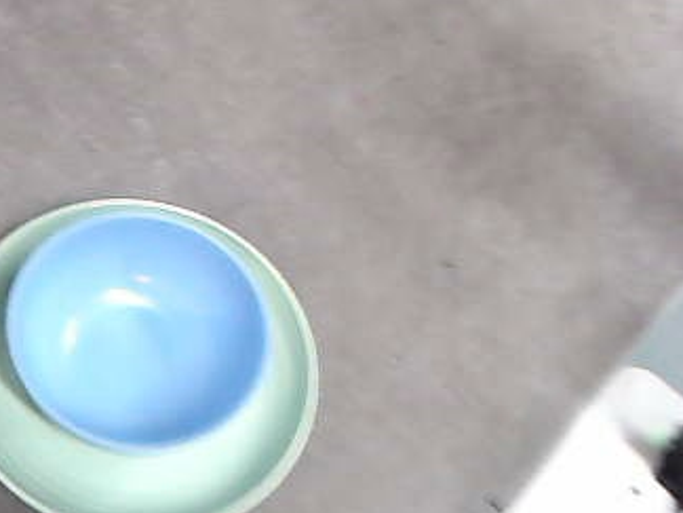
The surface at column 498, row 416 sits 23.5 inches from the camera.
The bowl at pixel column 135, row 328 appears at a camera distance of 20.8 inches.
The z-distance from the camera to the surface at column 532, row 355 is 24.6 inches.
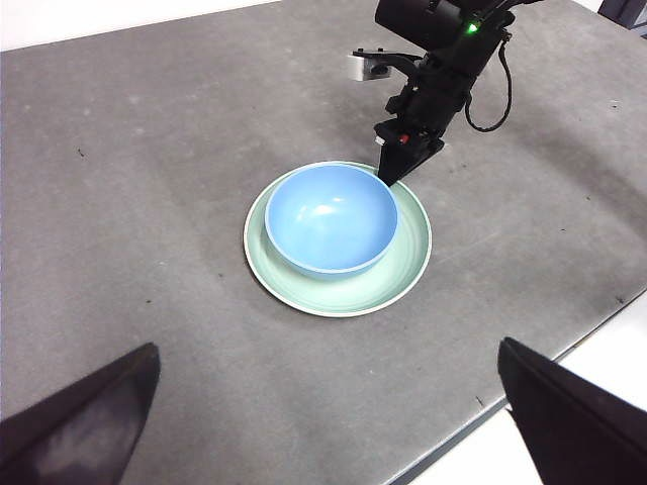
The surface at column 162, row 188 sits 21.6 inches from the camera.
The surface at column 453, row 420 appears at a camera distance of 15.9 inches.
The z-distance from the camera to the surface at column 465, row 94 is 18.4 inches.
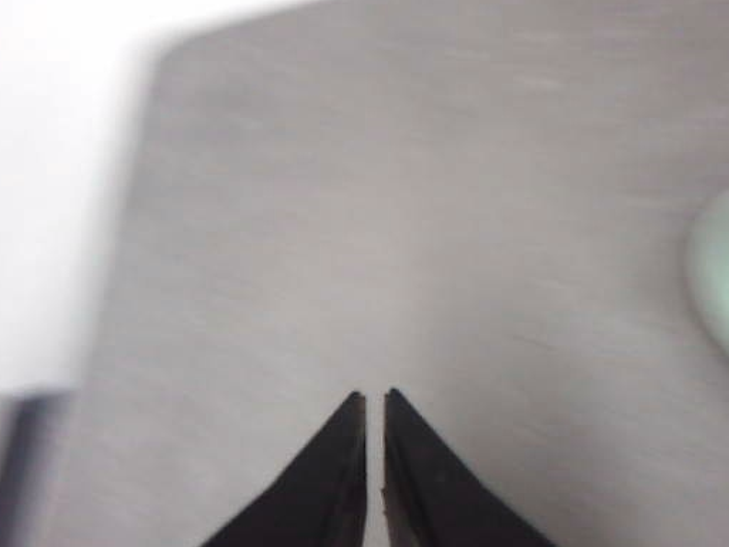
The desk at pixel column 451, row 198 sits 20.0 inches from the camera.
The surface at column 472, row 103 appears at a camera distance of 22.7 inches.
The z-distance from the camera to the surface at column 176, row 132 is 26.0 inches.
